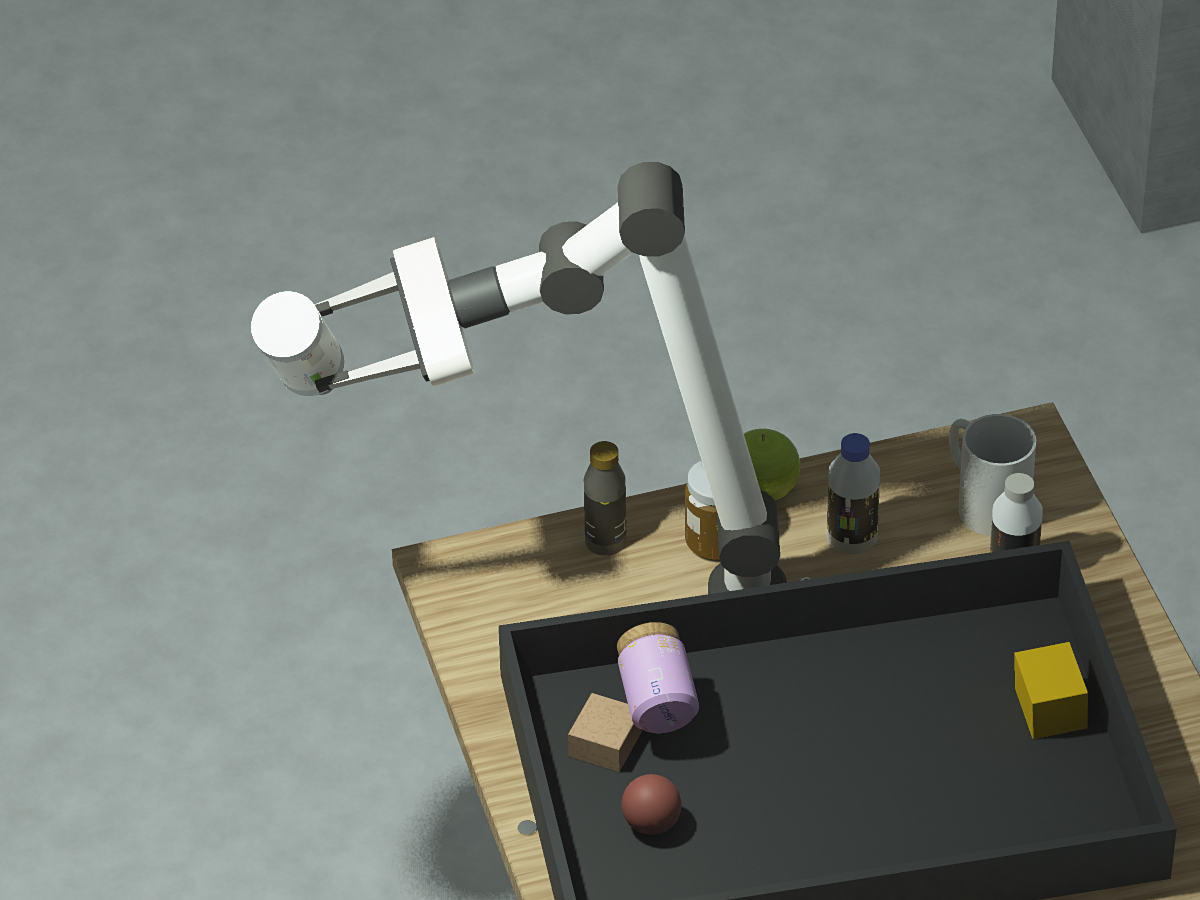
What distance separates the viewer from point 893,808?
4.558 m

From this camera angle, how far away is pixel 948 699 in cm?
466.2

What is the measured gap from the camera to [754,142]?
20.918 feet

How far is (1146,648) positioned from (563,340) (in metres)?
1.550

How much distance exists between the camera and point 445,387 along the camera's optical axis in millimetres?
6031

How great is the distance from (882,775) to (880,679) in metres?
0.131

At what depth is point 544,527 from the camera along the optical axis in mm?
4849

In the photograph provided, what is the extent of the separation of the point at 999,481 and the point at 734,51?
185.9 centimetres

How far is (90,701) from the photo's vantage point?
5640 mm

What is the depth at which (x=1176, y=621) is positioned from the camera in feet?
18.744

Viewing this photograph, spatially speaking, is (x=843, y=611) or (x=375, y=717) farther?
(x=375, y=717)

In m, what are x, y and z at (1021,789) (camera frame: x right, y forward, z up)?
(0.423, 4.574, -0.340)

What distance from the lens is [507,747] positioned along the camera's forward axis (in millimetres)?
4627

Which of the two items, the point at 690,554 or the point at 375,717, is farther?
the point at 375,717

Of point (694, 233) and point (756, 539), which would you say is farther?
point (694, 233)

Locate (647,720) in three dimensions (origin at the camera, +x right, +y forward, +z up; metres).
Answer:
(0.048, 4.568, -0.271)

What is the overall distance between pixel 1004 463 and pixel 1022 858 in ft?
1.662
